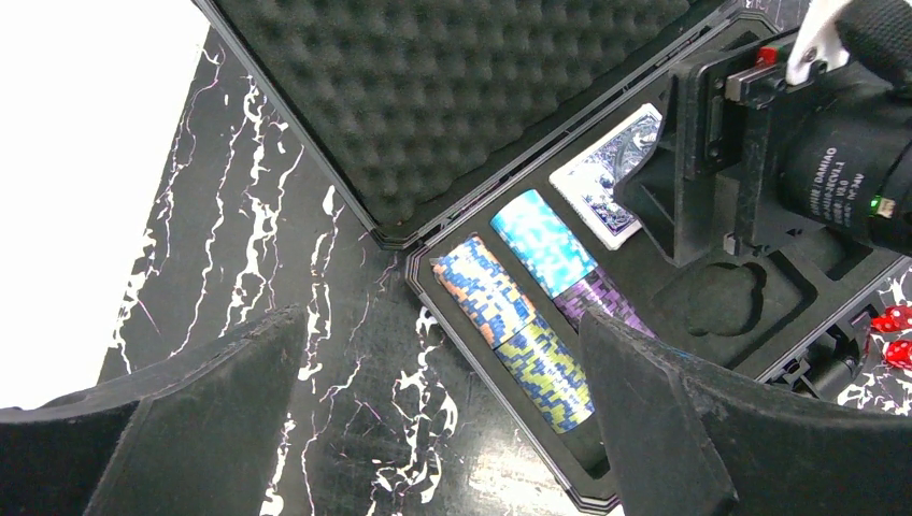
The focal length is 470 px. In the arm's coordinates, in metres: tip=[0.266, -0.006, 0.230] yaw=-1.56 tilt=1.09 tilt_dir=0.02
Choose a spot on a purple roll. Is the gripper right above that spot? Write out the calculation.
Purple roll: pixel (594, 292)
Where the gripper would land: (449, 340)
Error right in the image: about 0.091 m
Error up in the image: about 0.028 m
Image right, in the arm's axes = (cos(yaw), sin(yaw)) = (cos(-1.56), sin(-1.56)) = (0.011, -1.000)
Image up, in the arm's axes = (-sin(yaw), cos(yaw)) = (1.000, 0.011)
Move = error right * image right + error up * image up = 0.091 * (0.011, -1.000) + 0.028 * (1.000, 0.011) = (0.029, -0.091) m
Target = tip + move = (0.266, -0.006) + (0.029, -0.091) = (0.295, -0.097) m
Distance to move = sqrt(0.029^2 + (-0.091)^2) = 0.096 m
Lined up (within 0.02 m)? 0.096 >= 0.02, so no
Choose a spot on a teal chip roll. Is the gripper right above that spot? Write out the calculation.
Teal chip roll: pixel (540, 239)
Where the gripper would land: (449, 340)
Error right in the image: about 0.060 m
Error up in the image: about 0.065 m
Image right, in the arm's axes = (cos(yaw), sin(yaw)) = (cos(-1.56), sin(-1.56)) = (0.011, -1.000)
Image up, in the arm's axes = (-sin(yaw), cos(yaw)) = (1.000, 0.011)
Move = error right * image right + error up * image up = 0.060 * (0.011, -1.000) + 0.065 * (1.000, 0.011) = (0.066, -0.059) m
Target = tip + move = (0.266, -0.006) + (0.066, -0.059) = (0.332, -0.065) m
Distance to move = sqrt(0.066^2 + (-0.059)^2) = 0.089 m
Lined up (within 0.02 m)? 0.089 >= 0.02, so no
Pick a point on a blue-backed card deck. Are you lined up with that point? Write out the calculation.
Blue-backed card deck: pixel (584, 180)
Where the gripper would land: (449, 340)
Error right in the image: about 0.093 m
Error up in the image: about 0.108 m
Image right, in the arm's axes = (cos(yaw), sin(yaw)) = (cos(-1.56), sin(-1.56)) = (0.011, -1.000)
Image up, in the arm's axes = (-sin(yaw), cos(yaw)) = (1.000, 0.011)
Move = error right * image right + error up * image up = 0.093 * (0.011, -1.000) + 0.108 * (1.000, 0.011) = (0.109, -0.092) m
Target = tip + move = (0.266, -0.006) + (0.109, -0.092) = (0.375, -0.098) m
Distance to move = sqrt(0.109^2 + (-0.092)^2) = 0.143 m
Lined up (within 0.02 m)? 0.143 >= 0.02, so no
